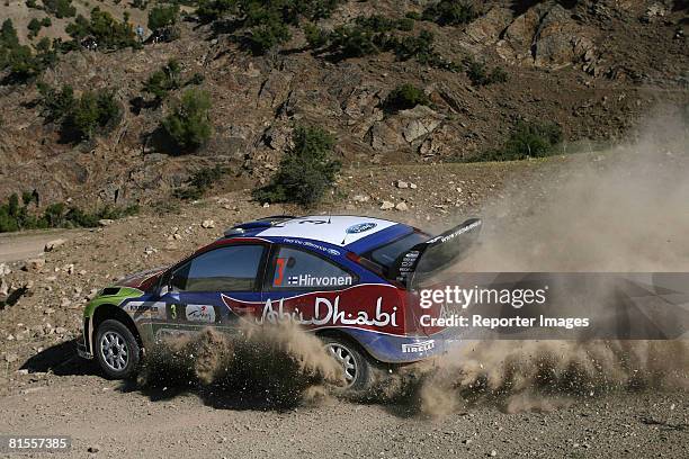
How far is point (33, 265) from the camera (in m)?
11.61
